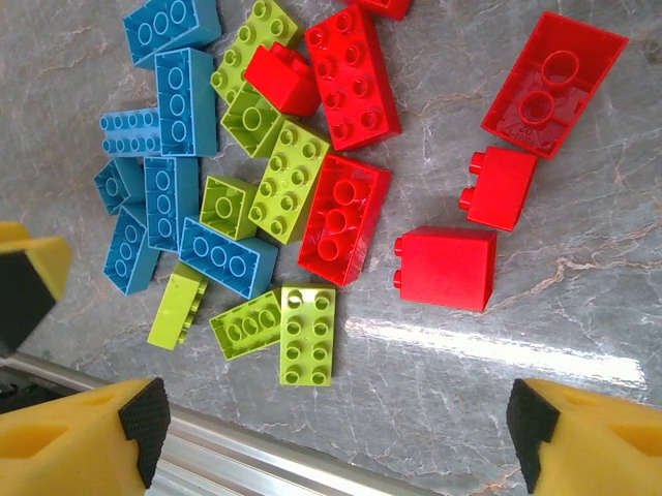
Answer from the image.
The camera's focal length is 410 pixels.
Order the lime green brick located at <308, 334> and the red brick located at <445, 267> by distance to the camera: which is closest?
The red brick is nearer the lens.

Straight-line distance, the point at <332, 407> to the red brick located at <445, 267> in cm?
~13.6 cm

Tell me the distance from the viewpoint to the point at <487, 167>. Report lengths in cm.
16.5 cm.

i need the depth for the point at <581, 376>
Report lengths in cm.
I'd say 18.9 cm.

Would you say the point at <625, 383> lies more than 29 cm from where the camera is?
nope

Tell me which of the point at <481, 308> and the point at <368, 334> is more distant from the lens.
I'd go with the point at <368, 334>.

